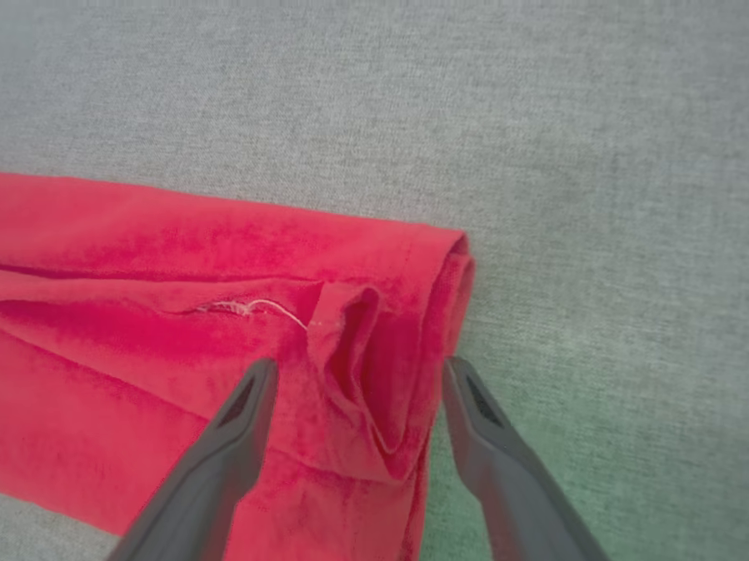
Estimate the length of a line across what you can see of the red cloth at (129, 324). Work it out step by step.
True span ≈ 13.1 cm
Edge pixels: (102, 528), (148, 188)
Span in pixels = √((148 - 102)² + (528 - 188)²) = 343 px
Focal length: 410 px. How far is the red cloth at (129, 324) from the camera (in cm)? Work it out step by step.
Distance from the camera = focal length × true span / span in pixels = 410 × 13.1 / 343 = 15.7 cm
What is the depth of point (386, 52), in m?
0.180
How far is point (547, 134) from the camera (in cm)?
15.2
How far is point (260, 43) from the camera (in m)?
0.200
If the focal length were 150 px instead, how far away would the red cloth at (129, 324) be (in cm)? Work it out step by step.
Distance from the camera = focal length × true span / span in pixels = 150 × 13.1 / 343 = 5.7 cm
